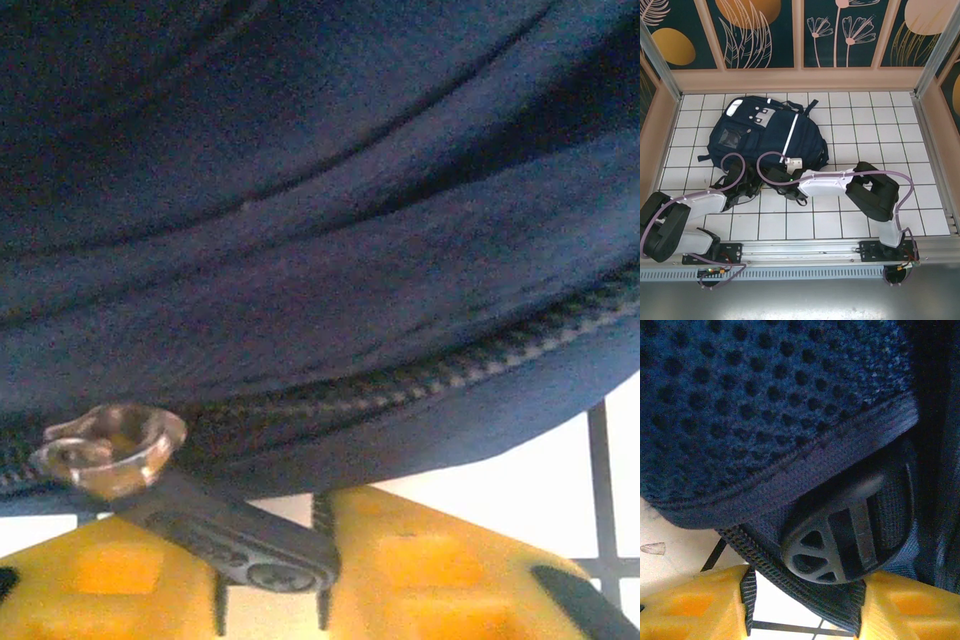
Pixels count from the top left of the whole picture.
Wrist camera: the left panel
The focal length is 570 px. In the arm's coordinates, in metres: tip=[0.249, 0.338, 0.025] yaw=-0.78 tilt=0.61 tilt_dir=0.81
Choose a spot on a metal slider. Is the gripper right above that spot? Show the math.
Metal slider: at (111, 447)
Going straight down, the gripper lands at: (272, 510)
Error right in the picture ≈ -0.018 m
Error up in the picture ≈ 0.014 m
Picture right, in the arm's axes = (cos(yaw), sin(yaw)) = (cos(-0.78), sin(-0.78)) = (0.711, -0.703)
Picture up, in the arm's axes = (-sin(yaw), cos(yaw)) = (0.703, 0.711)
Move = error right × picture right + error up × picture up = -0.018 × (0.711, -0.703) + 0.014 × (0.703, 0.711) = (-0.003, 0.023) m
Goal = tip + move = (0.249, 0.338) + (-0.003, 0.023) = (0.246, 0.361) m
Distance to move = √((-0.003)² + 0.023²) = 0.023 m
Lined up (within 0.02 m)? 0.023 ≥ 0.02, so no
